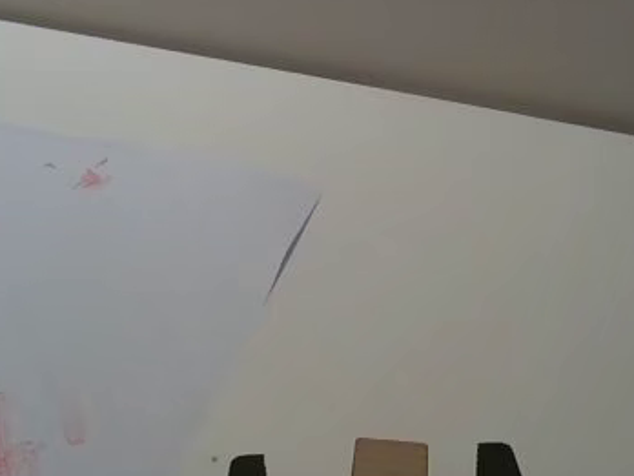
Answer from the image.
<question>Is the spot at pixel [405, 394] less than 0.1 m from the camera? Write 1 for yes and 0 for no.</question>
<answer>0</answer>
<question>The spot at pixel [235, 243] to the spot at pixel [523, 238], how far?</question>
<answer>0.112 m</answer>
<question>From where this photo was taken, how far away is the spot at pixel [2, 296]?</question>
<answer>0.266 m</answer>
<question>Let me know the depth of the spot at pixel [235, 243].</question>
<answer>0.281 m</answer>
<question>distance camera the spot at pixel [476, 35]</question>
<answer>0.336 m</answer>
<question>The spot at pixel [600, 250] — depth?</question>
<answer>0.270 m</answer>
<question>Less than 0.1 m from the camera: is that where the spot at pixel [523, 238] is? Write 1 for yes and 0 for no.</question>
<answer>0</answer>
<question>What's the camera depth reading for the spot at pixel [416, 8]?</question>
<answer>0.340 m</answer>
